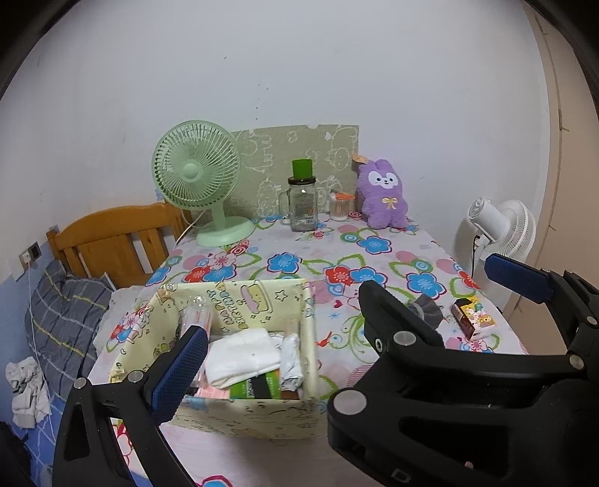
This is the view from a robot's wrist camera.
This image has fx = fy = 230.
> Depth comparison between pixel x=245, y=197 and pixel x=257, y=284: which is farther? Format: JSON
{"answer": "pixel x=245, y=197"}
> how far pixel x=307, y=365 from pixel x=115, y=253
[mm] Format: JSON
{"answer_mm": 966}
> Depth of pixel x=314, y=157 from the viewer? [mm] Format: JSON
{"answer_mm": 645}
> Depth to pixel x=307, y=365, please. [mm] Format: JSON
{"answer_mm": 168}
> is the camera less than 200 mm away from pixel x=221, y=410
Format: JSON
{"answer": true}
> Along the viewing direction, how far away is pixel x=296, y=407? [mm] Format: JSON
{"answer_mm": 135}
